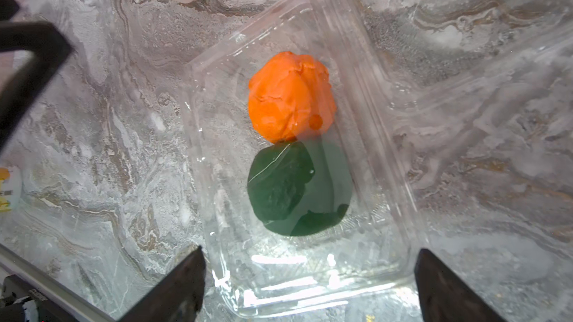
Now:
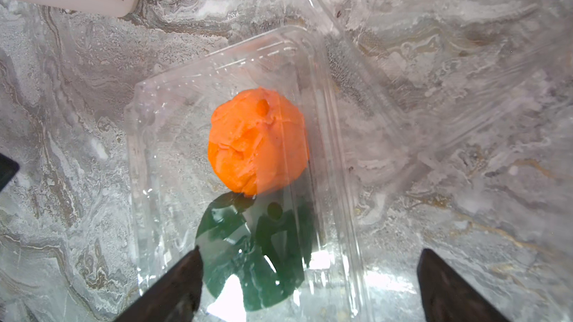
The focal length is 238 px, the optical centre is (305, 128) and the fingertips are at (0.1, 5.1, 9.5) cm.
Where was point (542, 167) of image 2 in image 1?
out of view
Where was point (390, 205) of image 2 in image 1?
[443, 170]
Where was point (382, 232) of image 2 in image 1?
[435, 196]
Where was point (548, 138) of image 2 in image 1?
out of view
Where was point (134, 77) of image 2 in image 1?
[194, 56]
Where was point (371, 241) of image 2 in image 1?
[423, 205]
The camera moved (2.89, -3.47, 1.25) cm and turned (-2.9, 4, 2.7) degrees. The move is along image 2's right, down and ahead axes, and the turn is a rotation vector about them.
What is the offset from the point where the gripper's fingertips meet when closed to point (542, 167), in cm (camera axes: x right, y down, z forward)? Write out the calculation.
Match in image 1: out of view, so can't triangulate
Depth ≈ 13.6 cm
Right of the camera = (x − centre x) × depth / focal length = (542 − 305) × 13.6 / 238 = 13.5 cm
Down from the camera = (y − centre y) × depth / focal length = (167 − 128) × 13.6 / 238 = 2.2 cm
Offset = (right, down, depth) − fingertips = (13.5, 2.2, 13.6) − (0.1, 5.1, 9.5) = (13.4, -2.9, 4.1) cm
Would the fingertips close on that exact spot? no
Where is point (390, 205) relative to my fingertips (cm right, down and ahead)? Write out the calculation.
Match in image 1: (443, 170)
Lens distortion: small
Without the rotation = (443, 170) rotated by (2.9, -4, -2.7) degrees = (422, 151)
Disparity in y = 151 − 205 = -54 px
Pixels from centre = 151 − 128 = 23 px
Depth = (focal length × move down − pixels from centre × move ahead) / disparity = (238 × (-3.47) − 23 × 1.25) / (-54) = (-825.86 − 28.75) / (-54) = -854.61 / (-54) = 15.8 cm
Right of the camera ≈ 5.6 cm
Down from the camera ≈ 4.8 cm
Offset = (right, down, depth) − fingertips = (5.6, 4.8, 15.8) − (0.1, 5.1, 9.5) = (5.5, -0.3, 6.3) cm
Would the fingertips close on that exact spot? no
